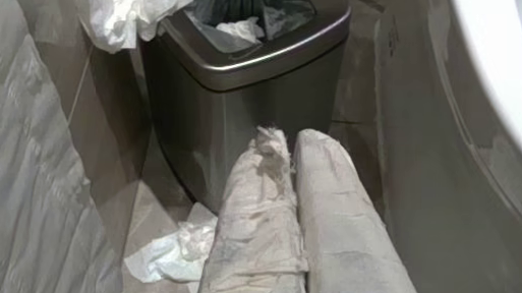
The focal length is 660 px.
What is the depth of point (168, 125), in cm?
76.9
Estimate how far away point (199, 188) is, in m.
0.814
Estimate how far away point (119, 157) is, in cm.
80.1
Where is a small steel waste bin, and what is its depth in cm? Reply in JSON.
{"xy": [232, 84], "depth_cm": 62.2}
